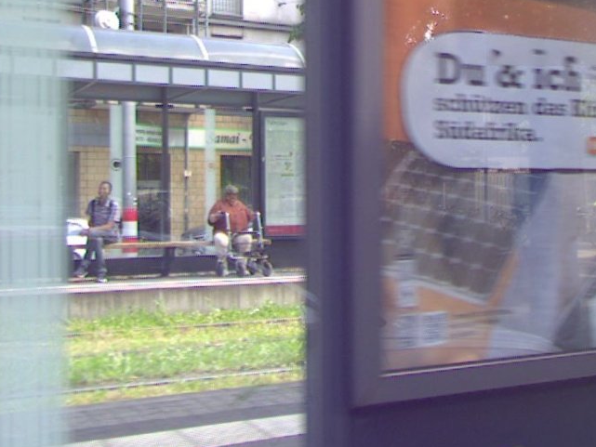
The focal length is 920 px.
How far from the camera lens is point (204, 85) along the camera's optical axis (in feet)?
44.4

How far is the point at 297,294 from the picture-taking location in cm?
1155

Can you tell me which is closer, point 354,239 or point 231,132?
point 354,239

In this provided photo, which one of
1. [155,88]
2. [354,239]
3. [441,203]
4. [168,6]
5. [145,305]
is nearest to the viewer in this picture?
[354,239]

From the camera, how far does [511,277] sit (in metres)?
2.41

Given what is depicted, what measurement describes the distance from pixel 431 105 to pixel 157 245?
11.2 metres

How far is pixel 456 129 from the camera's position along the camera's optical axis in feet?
7.58

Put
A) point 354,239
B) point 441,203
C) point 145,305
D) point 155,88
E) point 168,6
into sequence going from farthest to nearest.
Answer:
point 168,6 > point 155,88 > point 145,305 > point 441,203 > point 354,239

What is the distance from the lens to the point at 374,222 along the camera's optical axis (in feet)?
7.18

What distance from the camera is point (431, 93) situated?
7.55 ft

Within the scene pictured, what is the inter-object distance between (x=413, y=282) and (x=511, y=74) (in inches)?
23.6

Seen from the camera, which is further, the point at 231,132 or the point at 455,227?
the point at 231,132

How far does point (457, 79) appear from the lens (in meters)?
2.32

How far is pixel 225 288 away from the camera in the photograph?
11.2m

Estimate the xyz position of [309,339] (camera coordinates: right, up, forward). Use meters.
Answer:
(0.11, -0.97, 8.04)

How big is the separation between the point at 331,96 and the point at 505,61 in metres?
0.55

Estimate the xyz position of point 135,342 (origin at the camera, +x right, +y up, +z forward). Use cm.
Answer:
(-142, -100, 825)

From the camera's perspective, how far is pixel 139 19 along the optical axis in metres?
28.0

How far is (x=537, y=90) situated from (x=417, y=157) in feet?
1.41

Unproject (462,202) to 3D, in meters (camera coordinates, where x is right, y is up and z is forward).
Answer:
(0.43, 0.05, 2.34)

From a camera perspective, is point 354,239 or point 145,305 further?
point 145,305

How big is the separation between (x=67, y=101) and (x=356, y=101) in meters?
0.66

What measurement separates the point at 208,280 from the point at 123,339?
2.71 meters
